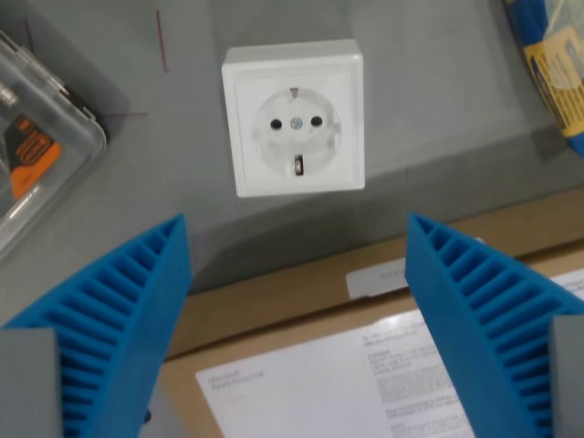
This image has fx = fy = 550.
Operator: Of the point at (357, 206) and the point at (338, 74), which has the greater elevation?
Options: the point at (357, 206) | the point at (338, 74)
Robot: the point at (338, 74)
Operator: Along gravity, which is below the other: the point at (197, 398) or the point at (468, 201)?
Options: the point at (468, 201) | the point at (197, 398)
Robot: the point at (468, 201)
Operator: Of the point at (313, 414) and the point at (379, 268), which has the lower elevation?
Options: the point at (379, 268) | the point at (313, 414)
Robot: the point at (379, 268)
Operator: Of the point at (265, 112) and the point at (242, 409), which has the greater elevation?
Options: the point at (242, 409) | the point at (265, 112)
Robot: the point at (242, 409)
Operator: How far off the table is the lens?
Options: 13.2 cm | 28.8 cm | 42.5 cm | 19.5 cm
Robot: 28.8 cm
